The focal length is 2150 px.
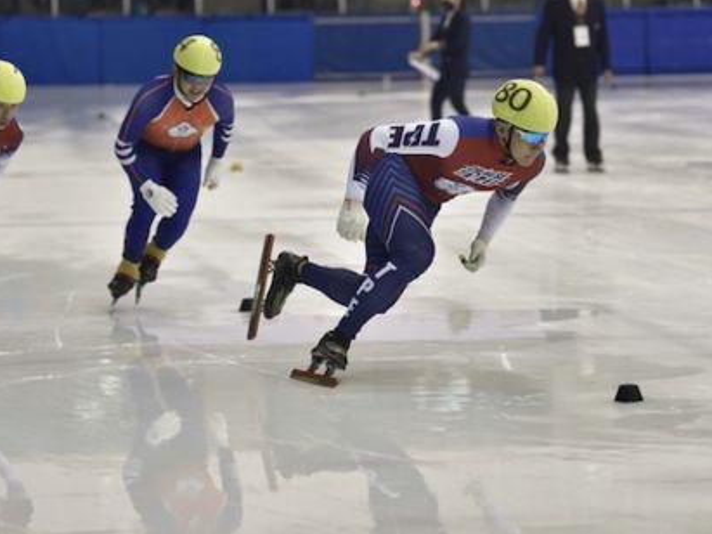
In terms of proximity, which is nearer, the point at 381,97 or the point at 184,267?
the point at 184,267

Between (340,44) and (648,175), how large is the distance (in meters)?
19.0

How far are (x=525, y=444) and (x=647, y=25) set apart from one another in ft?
93.8

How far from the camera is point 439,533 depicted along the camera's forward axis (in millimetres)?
5672

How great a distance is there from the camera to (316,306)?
1030 centimetres

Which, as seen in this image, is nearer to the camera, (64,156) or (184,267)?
(184,267)

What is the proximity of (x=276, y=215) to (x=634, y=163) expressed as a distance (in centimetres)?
452

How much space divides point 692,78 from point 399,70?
16.3 ft

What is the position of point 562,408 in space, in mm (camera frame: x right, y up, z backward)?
(725, -497, -7570)

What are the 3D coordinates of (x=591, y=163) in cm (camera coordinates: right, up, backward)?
(190, 83, -1737)

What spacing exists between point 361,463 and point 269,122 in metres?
17.6

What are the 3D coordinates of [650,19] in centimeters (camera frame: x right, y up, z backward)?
(476, 399, -3486)

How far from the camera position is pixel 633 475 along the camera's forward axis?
639 cm

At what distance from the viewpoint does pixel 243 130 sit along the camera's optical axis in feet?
74.4

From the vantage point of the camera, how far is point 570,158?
60.8 feet

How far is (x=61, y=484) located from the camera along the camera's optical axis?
6.35 m

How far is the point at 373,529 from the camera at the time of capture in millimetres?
5722

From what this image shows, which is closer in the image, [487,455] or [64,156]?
[487,455]

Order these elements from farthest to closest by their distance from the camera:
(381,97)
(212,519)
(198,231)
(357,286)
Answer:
(381,97), (198,231), (357,286), (212,519)

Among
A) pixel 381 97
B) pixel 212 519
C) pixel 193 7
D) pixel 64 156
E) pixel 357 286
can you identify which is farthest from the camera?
pixel 193 7

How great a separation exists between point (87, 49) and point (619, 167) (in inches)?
734

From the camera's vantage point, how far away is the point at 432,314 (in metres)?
9.95

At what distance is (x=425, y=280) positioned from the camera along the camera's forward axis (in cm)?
1118
